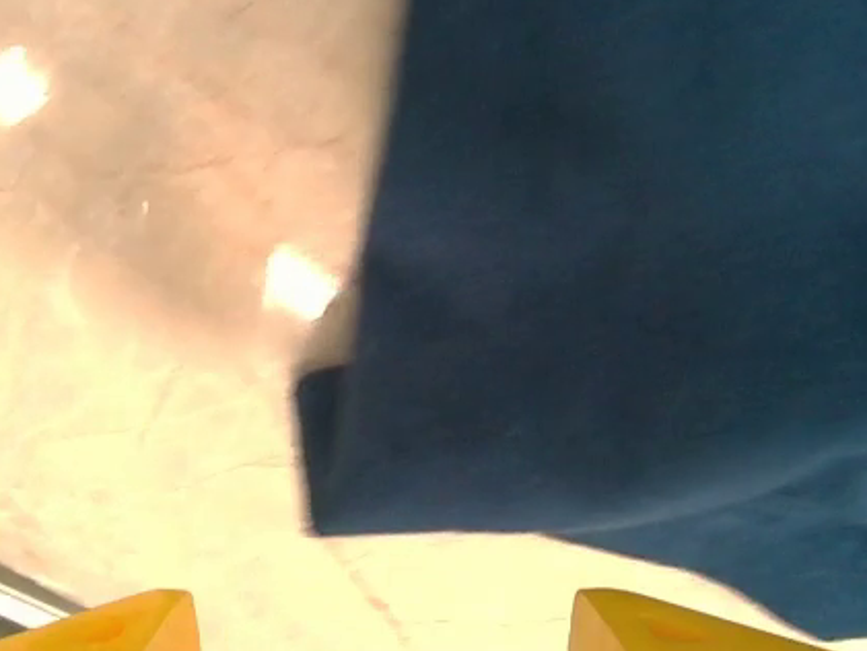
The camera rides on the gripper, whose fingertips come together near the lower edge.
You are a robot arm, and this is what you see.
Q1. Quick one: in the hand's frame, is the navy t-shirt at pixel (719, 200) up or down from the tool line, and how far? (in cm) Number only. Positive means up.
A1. 3.9

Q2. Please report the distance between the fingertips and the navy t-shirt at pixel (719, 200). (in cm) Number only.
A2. 7.3

